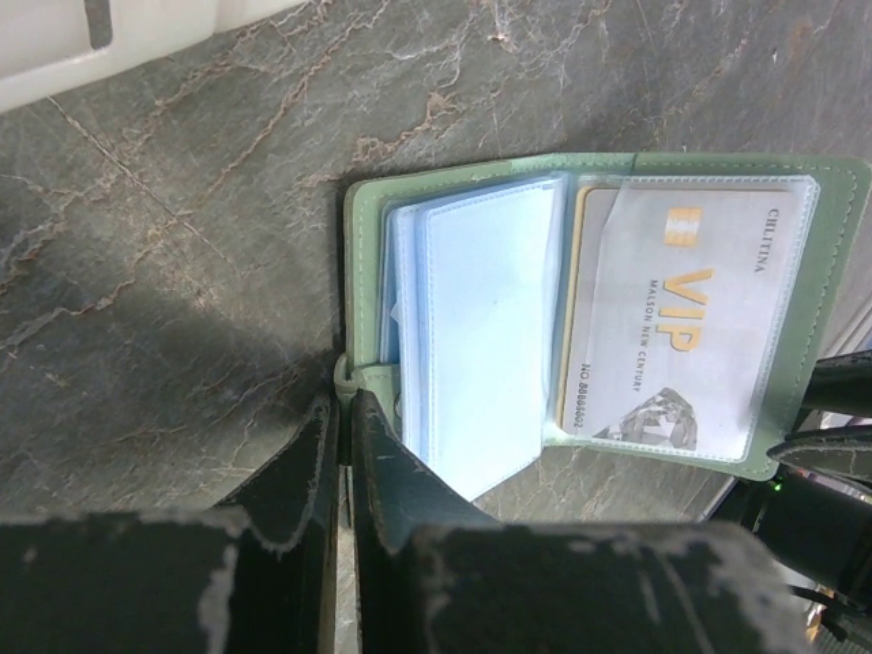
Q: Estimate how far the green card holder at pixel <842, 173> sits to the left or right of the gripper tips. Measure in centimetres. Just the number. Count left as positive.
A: -12.5
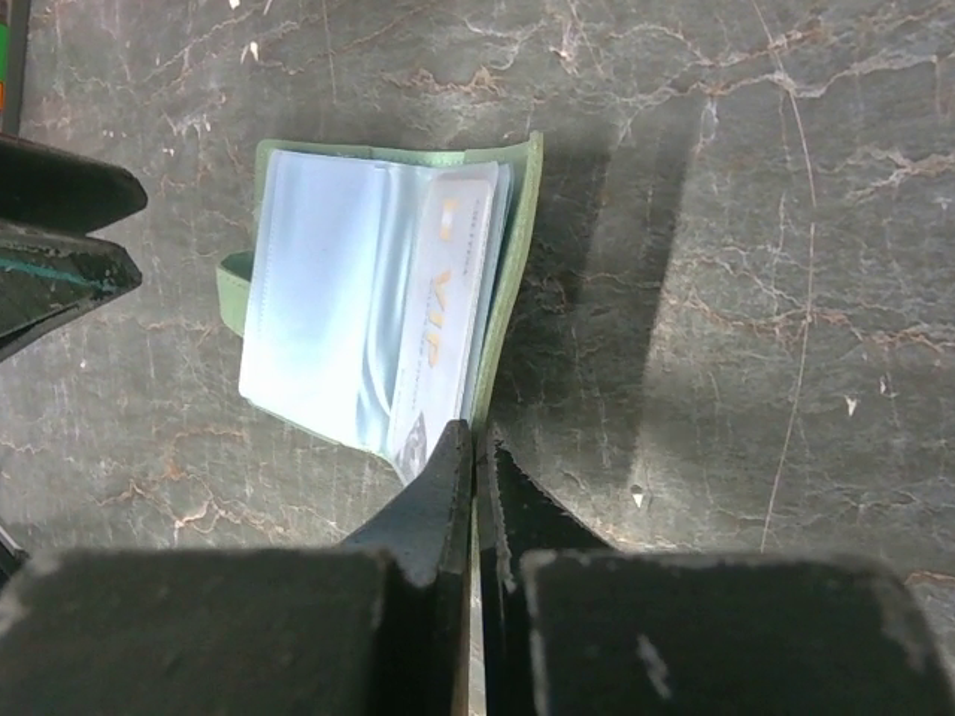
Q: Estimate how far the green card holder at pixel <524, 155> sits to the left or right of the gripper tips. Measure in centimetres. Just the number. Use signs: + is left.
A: -1.2
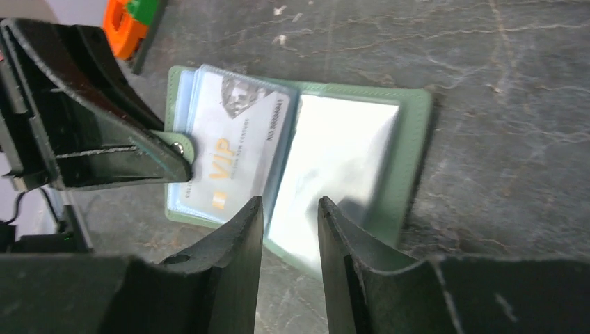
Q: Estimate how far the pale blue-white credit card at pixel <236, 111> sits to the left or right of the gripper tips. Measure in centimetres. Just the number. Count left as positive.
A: 3.2
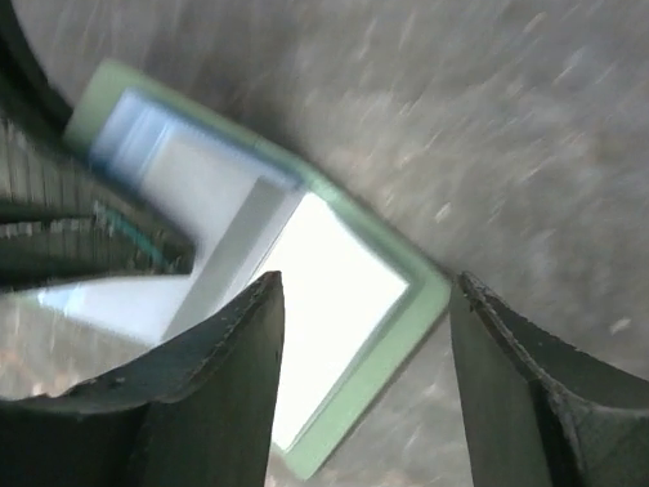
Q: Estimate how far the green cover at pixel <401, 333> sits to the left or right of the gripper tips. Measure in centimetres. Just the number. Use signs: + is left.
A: -1.2
